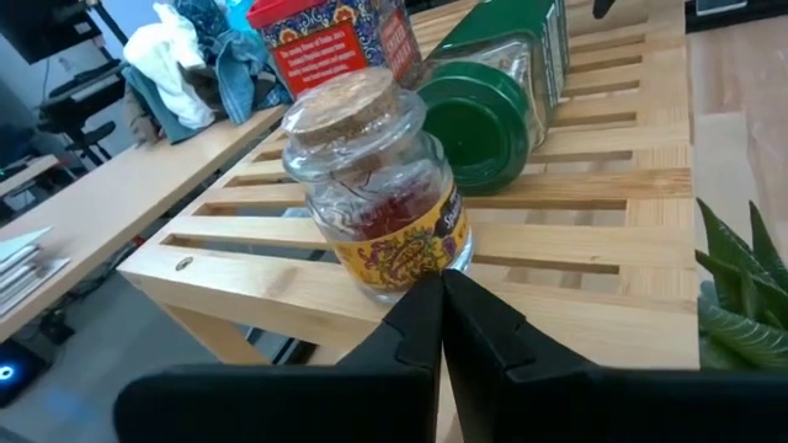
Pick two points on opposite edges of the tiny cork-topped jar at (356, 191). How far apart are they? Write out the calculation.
True span ≈ 4.0 cm
Endpoints: (310, 213), (442, 153)
Span in pixels = sqrt((442 - 310)^2 + (213 - 153)^2) = 145 px
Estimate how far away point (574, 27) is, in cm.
25.5
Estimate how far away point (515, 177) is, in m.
0.150
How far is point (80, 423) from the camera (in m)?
1.641
